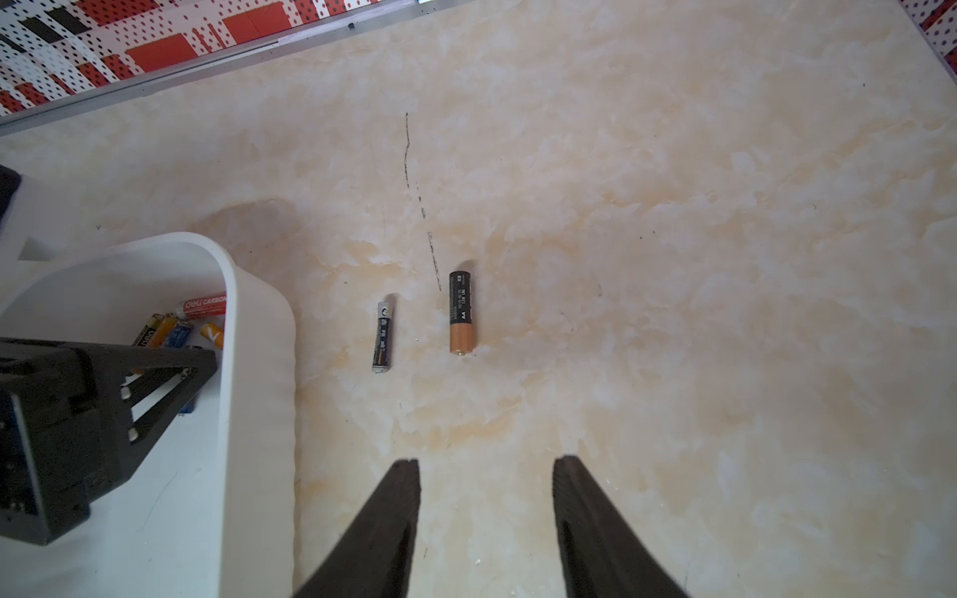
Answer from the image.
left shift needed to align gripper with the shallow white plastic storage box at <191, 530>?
Yes.
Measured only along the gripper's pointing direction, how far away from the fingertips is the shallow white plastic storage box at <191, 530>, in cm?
6.0 cm.
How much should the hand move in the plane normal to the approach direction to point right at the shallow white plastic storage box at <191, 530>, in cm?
Left: 18.1 cm and down: 12.6 cm.
